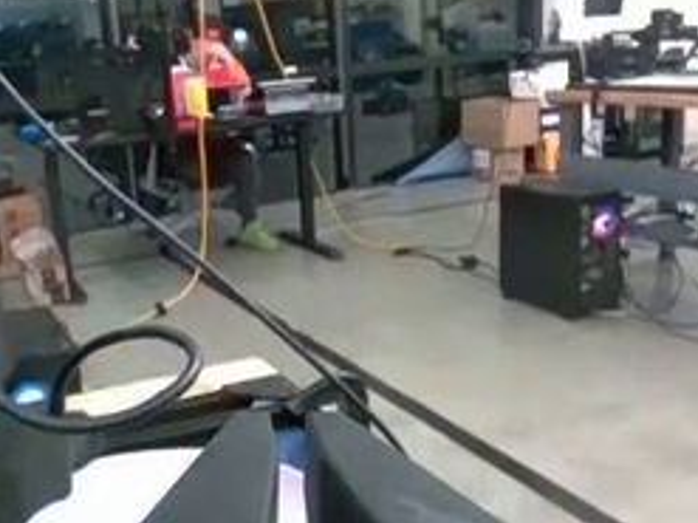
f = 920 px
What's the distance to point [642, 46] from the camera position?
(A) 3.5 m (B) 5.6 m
A
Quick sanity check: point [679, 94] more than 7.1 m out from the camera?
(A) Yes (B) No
B
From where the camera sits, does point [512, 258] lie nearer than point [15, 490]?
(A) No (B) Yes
A
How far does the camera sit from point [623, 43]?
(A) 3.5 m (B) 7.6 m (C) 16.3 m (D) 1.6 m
A
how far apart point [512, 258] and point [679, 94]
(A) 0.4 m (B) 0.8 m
B
